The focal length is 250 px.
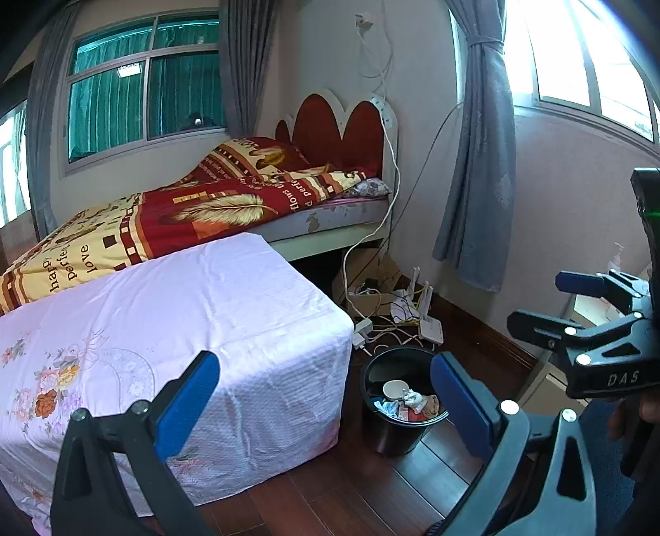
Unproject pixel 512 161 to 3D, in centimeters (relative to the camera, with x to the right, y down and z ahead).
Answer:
(57.9, -36.7, 54.2)

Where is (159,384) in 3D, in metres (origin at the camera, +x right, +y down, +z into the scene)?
(-0.224, 0.142, 0.273)

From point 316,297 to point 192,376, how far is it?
0.36 meters

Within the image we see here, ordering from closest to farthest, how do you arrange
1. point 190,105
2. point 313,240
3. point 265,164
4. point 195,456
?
point 195,456 < point 313,240 < point 265,164 < point 190,105

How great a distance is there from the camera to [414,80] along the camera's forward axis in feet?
2.68

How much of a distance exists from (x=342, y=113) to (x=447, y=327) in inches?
50.34

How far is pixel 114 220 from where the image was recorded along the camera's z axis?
2.351 feet

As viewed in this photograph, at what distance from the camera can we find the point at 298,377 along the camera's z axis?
0.36m

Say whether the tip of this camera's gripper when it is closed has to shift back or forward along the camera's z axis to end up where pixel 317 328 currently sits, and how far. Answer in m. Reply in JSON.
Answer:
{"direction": "forward", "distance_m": 0.249}

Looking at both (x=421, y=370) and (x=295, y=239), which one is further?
(x=295, y=239)

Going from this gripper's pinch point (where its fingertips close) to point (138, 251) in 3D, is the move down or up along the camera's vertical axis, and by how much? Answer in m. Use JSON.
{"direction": "up", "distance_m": 0.126}

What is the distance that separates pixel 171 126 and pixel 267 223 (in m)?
1.77

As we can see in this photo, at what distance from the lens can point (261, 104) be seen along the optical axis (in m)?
1.83

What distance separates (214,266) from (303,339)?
13.26 inches

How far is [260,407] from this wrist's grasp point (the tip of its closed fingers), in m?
0.28

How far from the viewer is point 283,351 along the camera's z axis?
34.4 cm

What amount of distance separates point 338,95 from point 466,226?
1.16 metres

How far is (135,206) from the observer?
3.005 ft

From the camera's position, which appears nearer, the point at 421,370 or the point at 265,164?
the point at 421,370

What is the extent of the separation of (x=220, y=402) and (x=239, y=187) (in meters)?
0.96

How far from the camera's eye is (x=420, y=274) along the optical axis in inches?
46.48

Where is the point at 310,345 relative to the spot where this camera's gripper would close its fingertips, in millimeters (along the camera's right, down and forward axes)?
(-17, 58, 230)

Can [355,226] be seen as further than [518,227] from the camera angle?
Yes

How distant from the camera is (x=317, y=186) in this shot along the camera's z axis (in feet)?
3.10

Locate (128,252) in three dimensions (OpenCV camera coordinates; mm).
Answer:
(-596, -90, 602)

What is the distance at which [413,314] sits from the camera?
1066mm

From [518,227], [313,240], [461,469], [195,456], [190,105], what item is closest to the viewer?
[195,456]
